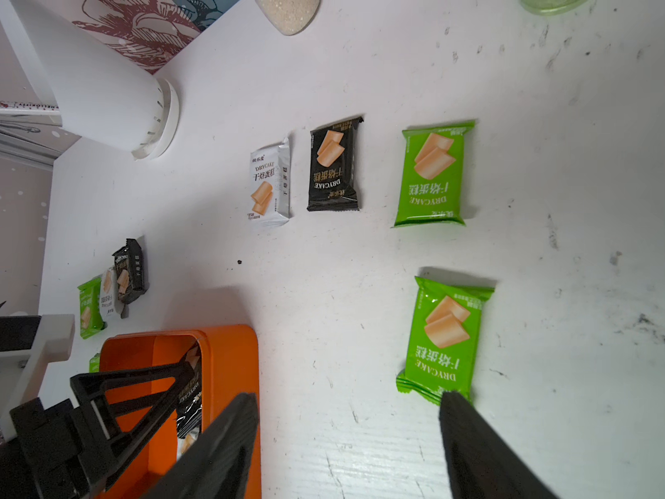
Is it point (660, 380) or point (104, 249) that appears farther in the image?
point (104, 249)

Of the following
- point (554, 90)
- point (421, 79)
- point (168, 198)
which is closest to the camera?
point (554, 90)

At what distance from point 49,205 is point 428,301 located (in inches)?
34.59

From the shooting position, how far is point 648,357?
0.145m

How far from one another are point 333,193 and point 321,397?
16.6 centimetres

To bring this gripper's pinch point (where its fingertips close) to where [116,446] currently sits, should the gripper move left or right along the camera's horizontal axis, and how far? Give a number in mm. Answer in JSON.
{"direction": "left", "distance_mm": 152}

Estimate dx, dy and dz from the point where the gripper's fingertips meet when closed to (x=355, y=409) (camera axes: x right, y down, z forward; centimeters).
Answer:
(1.5, 7.1, 13.2)

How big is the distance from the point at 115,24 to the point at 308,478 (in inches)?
24.76

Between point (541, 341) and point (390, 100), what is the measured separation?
0.207 meters

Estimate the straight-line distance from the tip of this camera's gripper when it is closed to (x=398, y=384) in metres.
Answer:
0.120

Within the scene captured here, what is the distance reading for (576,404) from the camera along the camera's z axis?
0.519 ft

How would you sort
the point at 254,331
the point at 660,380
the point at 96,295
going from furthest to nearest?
the point at 96,295
the point at 254,331
the point at 660,380

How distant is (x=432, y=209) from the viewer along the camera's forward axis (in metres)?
0.199

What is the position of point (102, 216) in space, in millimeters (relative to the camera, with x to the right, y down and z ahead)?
(-399, -54, 504)

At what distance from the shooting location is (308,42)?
30.3 cm

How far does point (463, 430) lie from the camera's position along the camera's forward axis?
0.251 feet

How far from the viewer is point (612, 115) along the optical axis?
164mm

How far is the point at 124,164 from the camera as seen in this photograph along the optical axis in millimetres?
488

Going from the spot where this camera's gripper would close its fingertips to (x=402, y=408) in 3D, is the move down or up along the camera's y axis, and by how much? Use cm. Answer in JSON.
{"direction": "down", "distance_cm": 6.1}

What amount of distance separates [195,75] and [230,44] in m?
0.072

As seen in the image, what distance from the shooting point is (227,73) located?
0.370m

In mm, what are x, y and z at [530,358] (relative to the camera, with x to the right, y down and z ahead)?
(126, 64, 171)

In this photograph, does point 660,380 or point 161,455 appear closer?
point 660,380

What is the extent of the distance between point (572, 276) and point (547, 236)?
0.026 m

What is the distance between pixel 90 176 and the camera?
21.65 inches

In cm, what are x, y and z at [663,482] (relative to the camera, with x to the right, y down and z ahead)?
(17.2, 11.3, 13.8)

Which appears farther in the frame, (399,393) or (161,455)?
(161,455)
